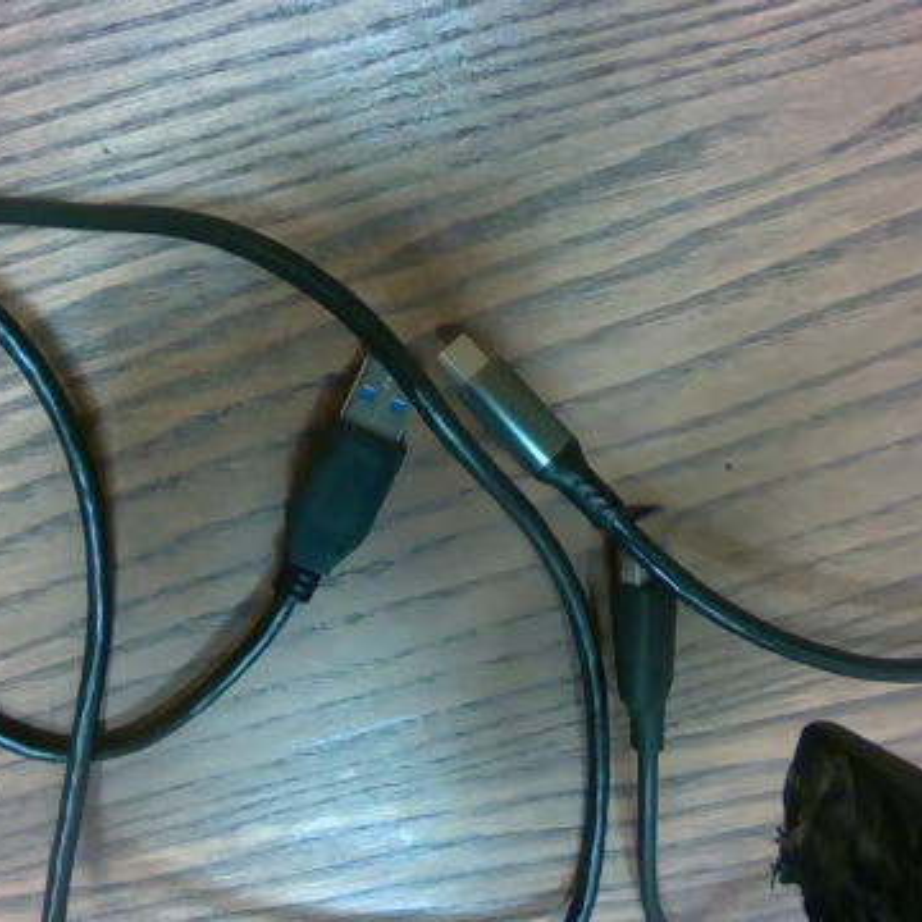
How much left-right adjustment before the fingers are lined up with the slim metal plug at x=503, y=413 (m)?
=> 0.020 right
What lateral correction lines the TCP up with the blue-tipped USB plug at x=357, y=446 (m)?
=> 0.006 left
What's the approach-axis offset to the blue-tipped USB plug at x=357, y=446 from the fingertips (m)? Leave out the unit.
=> 0.065
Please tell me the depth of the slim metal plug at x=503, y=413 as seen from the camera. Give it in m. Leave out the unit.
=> 0.148
